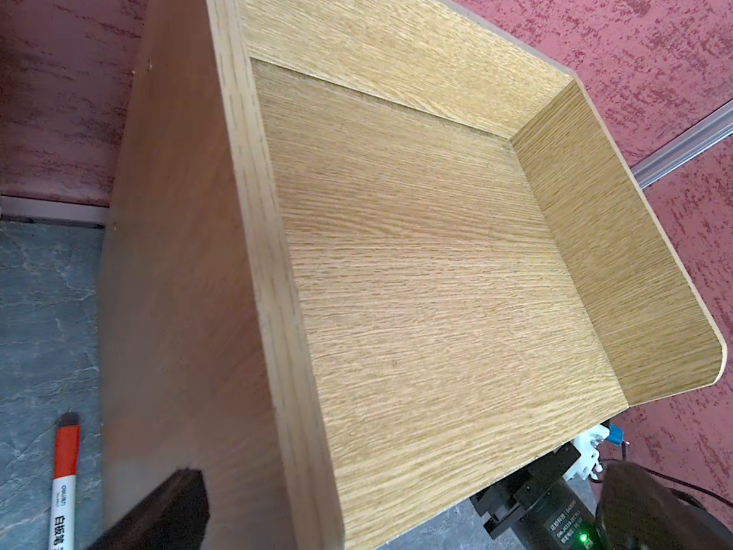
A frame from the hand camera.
The forward distance from the fingertips along the tool axis to the red marker is 8 inches.
The off-center distance of the red marker from the gripper centerline is 12 inches left.
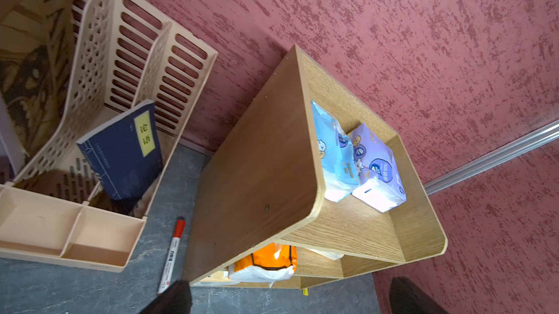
The forward distance from the fingertips along the tool axis to the beige slotted file organizer at (79, 228) is 8 inches.
The off-center distance of the red marker from the gripper centerline is 10 inches left.
